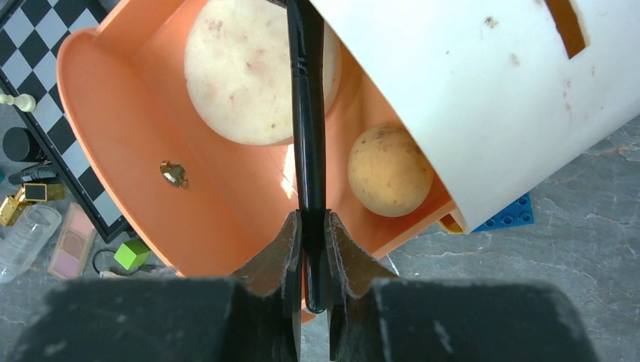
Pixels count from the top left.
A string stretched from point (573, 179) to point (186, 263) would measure 347 mm.
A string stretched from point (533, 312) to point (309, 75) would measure 112 mm.
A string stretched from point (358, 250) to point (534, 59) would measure 81 mm.
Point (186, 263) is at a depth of 136 mm.
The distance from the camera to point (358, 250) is 97 mm.
